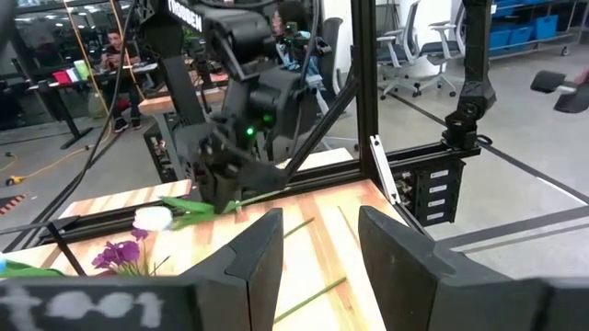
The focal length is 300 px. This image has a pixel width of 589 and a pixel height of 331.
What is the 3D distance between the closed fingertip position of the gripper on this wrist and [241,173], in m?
0.278

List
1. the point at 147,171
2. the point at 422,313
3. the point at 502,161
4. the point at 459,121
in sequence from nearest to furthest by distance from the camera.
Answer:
1. the point at 422,313
2. the point at 459,121
3. the point at 502,161
4. the point at 147,171

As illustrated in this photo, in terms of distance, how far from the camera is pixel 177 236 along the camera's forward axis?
614mm

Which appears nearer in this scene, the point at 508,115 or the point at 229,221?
the point at 229,221

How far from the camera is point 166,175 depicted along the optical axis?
8.354ft

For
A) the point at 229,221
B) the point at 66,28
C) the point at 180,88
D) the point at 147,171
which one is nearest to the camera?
the point at 180,88

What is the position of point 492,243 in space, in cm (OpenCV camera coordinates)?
(106.5, 40.6, 160.1)

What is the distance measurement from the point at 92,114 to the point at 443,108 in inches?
179.72

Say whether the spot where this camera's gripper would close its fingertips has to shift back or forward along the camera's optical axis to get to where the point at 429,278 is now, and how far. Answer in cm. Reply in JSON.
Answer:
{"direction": "back", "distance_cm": 4.9}

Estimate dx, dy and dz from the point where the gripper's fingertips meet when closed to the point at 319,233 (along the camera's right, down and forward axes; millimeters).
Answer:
(34, 105, 453)

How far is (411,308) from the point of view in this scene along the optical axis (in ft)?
0.225

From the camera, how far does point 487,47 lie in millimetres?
630

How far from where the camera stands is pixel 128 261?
523 millimetres

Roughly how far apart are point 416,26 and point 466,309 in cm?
428.6

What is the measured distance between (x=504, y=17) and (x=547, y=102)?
1828 mm

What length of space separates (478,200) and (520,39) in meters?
3.804

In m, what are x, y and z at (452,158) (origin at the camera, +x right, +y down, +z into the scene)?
(0.374, -0.024, 0.712)

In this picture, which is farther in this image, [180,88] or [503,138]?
[503,138]

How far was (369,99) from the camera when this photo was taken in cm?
61.8

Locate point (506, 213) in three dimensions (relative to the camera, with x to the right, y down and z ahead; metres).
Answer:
(1.273, 0.275, 1.787)

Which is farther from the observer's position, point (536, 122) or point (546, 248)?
point (536, 122)

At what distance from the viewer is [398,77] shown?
3949 millimetres

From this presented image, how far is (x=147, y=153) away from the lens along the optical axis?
330.5 centimetres

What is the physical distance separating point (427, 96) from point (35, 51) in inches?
200.75

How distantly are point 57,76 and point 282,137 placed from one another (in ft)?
14.359

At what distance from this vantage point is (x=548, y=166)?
7.076ft

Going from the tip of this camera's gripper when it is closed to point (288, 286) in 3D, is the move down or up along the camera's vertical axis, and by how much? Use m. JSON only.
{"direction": "down", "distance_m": 0.166}
